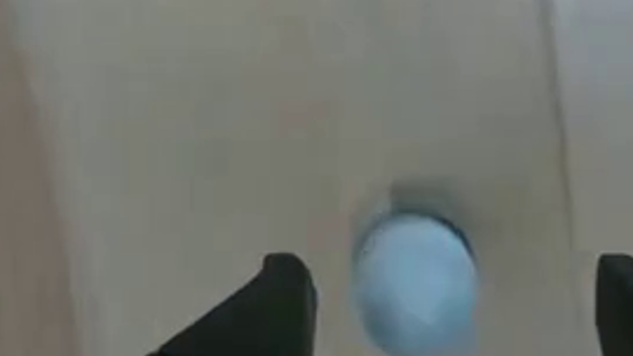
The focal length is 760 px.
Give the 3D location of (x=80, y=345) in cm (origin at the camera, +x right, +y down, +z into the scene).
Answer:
(-4.5, 3.2, 15.1)

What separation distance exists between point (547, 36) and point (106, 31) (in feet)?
0.260

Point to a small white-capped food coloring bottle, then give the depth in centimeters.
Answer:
(413, 284), 10.9 centimeters

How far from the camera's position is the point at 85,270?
5.85 inches

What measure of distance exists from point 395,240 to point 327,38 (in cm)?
4.3

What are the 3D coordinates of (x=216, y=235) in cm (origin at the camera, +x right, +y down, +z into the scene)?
(-1.8, 1.1, 14.5)

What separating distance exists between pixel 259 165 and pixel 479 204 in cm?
4.1

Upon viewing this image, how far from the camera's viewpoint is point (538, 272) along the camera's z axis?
5.51 inches

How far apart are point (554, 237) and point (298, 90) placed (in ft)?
0.179

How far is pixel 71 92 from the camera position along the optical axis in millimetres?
142

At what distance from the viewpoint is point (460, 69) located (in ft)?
0.441

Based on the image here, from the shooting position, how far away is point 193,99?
0.140 meters

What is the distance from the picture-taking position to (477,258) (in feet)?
0.461

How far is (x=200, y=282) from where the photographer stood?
0.147 metres

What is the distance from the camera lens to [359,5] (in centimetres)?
13.4
